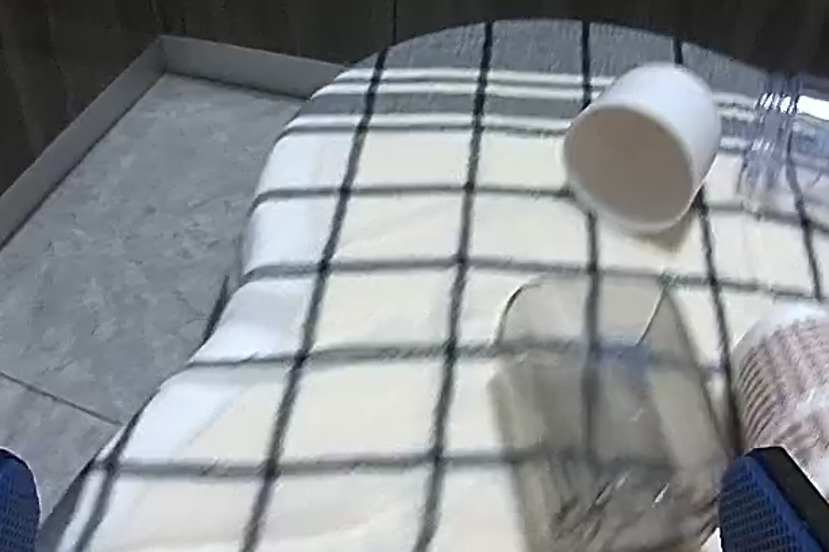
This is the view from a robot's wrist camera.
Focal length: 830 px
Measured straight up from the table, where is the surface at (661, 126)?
Its height is 6.1 cm.

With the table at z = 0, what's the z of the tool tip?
The drop is 15.5 cm.

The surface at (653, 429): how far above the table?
Its height is 5.5 cm.

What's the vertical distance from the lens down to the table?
The camera is at 26.8 cm.

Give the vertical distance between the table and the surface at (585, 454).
Its height is 5.2 cm.

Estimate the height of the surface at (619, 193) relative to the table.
Its height is 1.7 cm.

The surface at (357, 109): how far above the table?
Its height is 0.0 cm.

